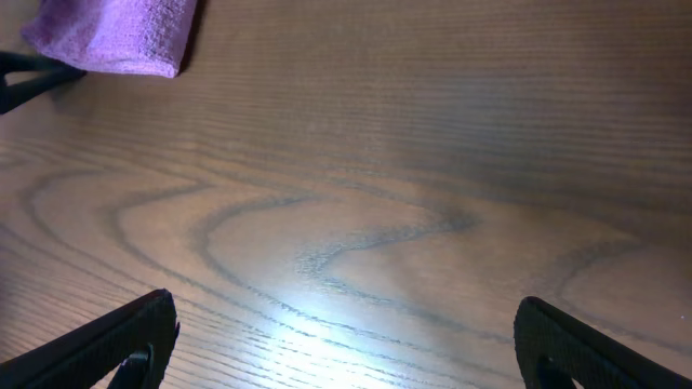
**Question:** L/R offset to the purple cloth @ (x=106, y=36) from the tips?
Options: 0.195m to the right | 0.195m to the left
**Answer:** 0.195m to the left

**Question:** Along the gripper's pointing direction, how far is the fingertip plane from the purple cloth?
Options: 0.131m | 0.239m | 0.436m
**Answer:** 0.239m

